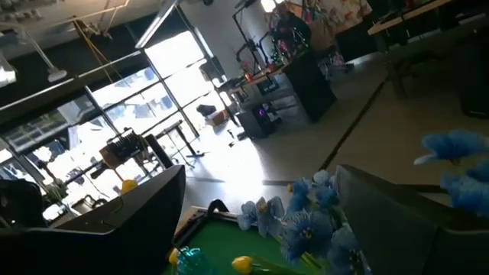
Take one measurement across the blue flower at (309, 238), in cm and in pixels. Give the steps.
Physical span ≈ 3.1 cm
Edges: (283, 237), (330, 239)
Span in the image = sqrt((330 - 283)^2 + (239 - 237)^2) = 47 px
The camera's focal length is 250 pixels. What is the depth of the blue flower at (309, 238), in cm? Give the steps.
Distance = focal length * physical span / span in the image = 250 * 3.1 / 47 = 16.5 cm
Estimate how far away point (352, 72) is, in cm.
443.0
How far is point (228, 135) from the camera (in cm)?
457.1
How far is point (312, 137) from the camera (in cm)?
298.6
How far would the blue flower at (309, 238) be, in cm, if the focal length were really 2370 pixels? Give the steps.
Distance = focal length * physical span / span in the image = 2370 * 3.1 / 47 = 156.3 cm
